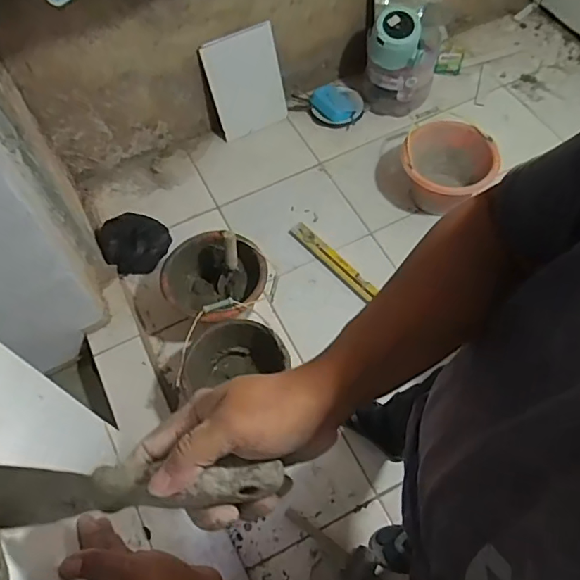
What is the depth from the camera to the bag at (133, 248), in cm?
165.6
